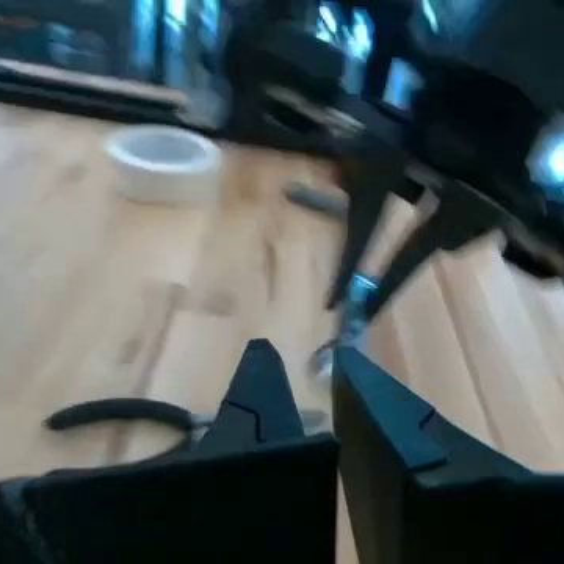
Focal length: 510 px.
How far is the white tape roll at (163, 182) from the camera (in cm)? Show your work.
Physical size ≈ 10.0 cm
Opposite edges: (116, 164), (220, 164)
Size in the image = 220 - 116 = 104 px
Depth = focal length * physical size / size in the image = 510 * 10.0 / 104 = 49.0 cm
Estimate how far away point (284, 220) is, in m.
0.525
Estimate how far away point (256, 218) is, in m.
0.517
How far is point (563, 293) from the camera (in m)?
0.510
